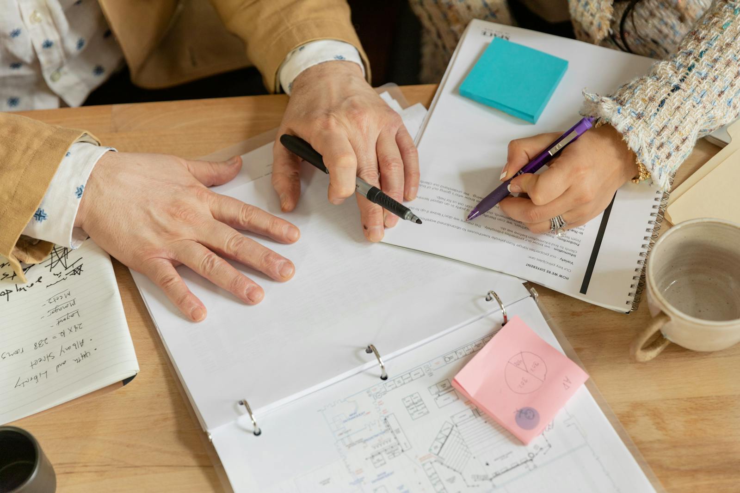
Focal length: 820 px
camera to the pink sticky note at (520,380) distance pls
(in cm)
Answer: 63.1 cm
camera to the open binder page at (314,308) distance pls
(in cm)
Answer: 67.6 cm
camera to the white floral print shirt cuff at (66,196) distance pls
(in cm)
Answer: 70.3 cm
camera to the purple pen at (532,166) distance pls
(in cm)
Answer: 71.1 cm
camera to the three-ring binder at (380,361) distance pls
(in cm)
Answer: 63.9 cm
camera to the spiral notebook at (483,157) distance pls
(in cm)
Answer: 76.1 cm
